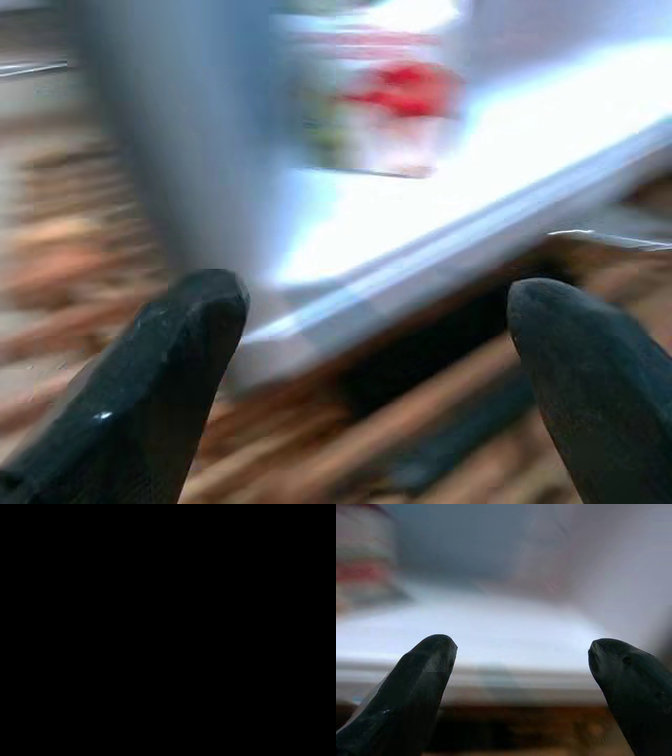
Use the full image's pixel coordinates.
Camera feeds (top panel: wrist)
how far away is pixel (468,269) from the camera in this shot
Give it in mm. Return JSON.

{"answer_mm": 210}

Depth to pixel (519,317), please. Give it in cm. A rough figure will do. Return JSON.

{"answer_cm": 10}

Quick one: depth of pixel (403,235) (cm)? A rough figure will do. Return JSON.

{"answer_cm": 19}

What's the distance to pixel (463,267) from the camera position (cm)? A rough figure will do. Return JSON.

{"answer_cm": 21}

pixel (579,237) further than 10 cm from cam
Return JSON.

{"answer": true}

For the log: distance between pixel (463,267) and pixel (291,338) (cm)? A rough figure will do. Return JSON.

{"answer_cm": 9}

